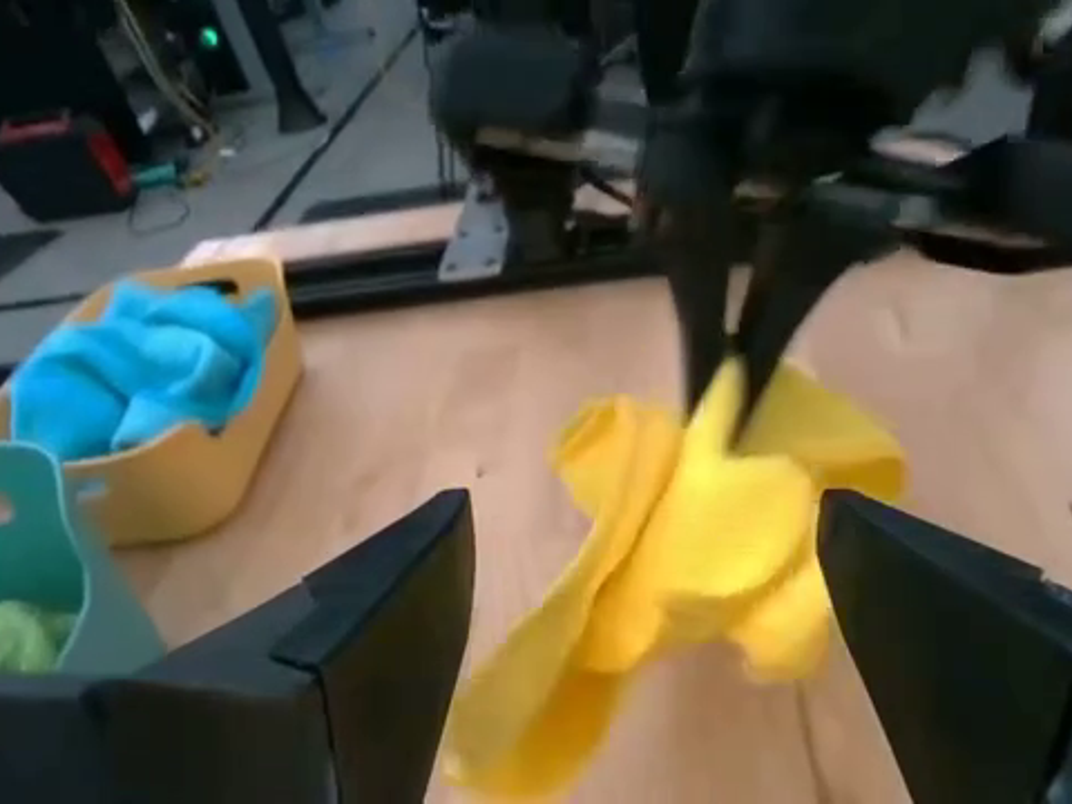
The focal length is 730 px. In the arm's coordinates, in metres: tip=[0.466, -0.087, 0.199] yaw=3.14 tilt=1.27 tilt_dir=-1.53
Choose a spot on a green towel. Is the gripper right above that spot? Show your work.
Green towel: at (5, 637)
Going straight down, the gripper lands: below the image
Error right in the image ≈ -0.278 m
Error up in the image ≈ 0.106 m
Image right, in the arm's axes = (cos(yaw), sin(yaw)) = (cos(3.14), sin(3.14)) = (-1.000, 0.002)
Image up, in the arm's axes = (-sin(yaw), cos(yaw)) = (-0.002, -1.000)
Move = error right × image right + error up × image up = -0.278 × (-1.000, 0.002) + 0.106 × (-0.002, -1.000) = (0.278, -0.107) m
Goal = tip + move = (0.466, -0.087) + (0.278, -0.107) = (0.744, -0.194) m
Distance to move = √(0.278² + (-0.107)²) = 0.298 m
Lined up (within 0.02 m)? 0.298 ≥ 0.02, so no
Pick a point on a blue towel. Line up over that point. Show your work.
Blue towel: at (139, 371)
Going straight down, the gripper lands: below the image
Error right in the image ≈ -0.290 m
Error up in the image ≈ 0.271 m
Image right, in the arm's axes = (cos(yaw), sin(yaw)) = (cos(3.14), sin(3.14)) = (-1.000, 0.002)
Image up, in the arm's axes = (-sin(yaw), cos(yaw)) = (-0.002, -1.000)
Move = error right × image right + error up × image up = -0.290 × (-1.000, 0.002) + 0.271 × (-0.002, -1.000) = (0.289, -0.272) m
Goal = tip + move = (0.466, -0.087) + (0.289, -0.272) = (0.755, -0.359) m
Distance to move = √(0.289² + (-0.272)²) = 0.397 m
Lined up before moving (within 0.02 m)? 0.397 ≥ 0.02, so no
